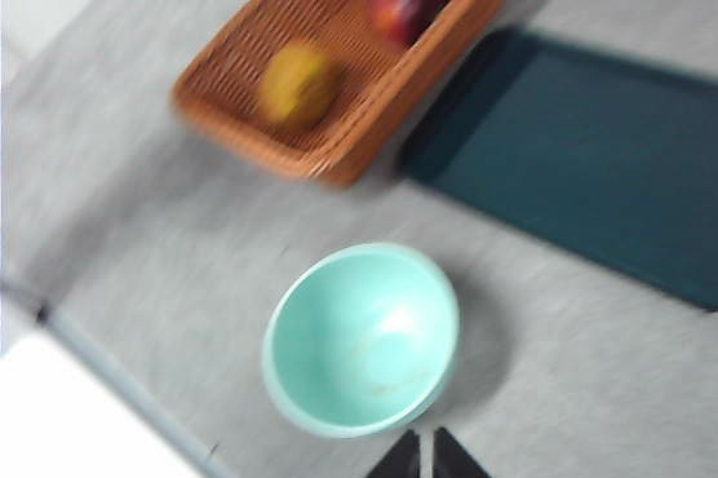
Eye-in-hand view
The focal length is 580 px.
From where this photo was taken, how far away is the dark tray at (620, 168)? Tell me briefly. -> The dark tray is at a depth of 0.398 m.
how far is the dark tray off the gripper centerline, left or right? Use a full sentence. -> For the fingers to line up with the dark tray, the hand should shift 0.134 m right.
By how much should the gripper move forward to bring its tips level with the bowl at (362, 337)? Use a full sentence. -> The bowl lies ahead of the gripper tips, along the gripper axis, by 0.263 m.
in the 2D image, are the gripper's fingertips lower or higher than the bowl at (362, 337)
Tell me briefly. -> In the 2D image, the gripper's fingertips appear lower than the bowl at (362, 337).
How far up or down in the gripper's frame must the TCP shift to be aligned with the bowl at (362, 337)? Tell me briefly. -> You'd move 0.092 m down.
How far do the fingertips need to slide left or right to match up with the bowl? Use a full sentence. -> The left/right displacement of the bowl relative to the tool tip is 0.043 m left.
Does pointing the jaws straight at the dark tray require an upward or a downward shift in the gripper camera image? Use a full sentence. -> The gripper, to aim squarely at the dark tray, must move in the image up.
